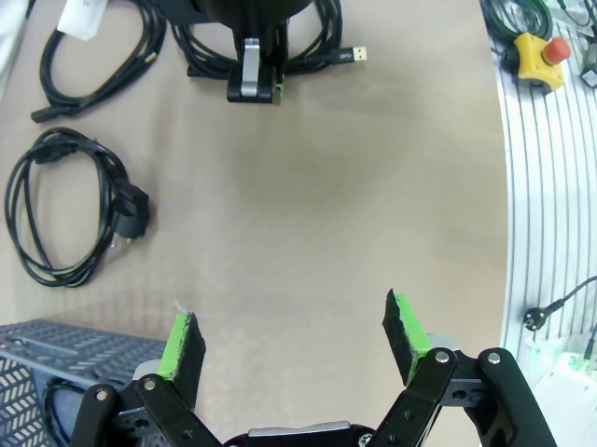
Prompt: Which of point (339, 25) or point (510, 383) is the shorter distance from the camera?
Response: point (510, 383)

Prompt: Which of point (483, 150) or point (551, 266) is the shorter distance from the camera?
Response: point (483, 150)

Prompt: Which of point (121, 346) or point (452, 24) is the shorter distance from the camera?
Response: point (121, 346)

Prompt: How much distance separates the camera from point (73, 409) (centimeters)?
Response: 28.2

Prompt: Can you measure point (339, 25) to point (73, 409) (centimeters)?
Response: 49.2

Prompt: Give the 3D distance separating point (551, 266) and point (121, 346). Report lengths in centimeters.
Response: 57.0

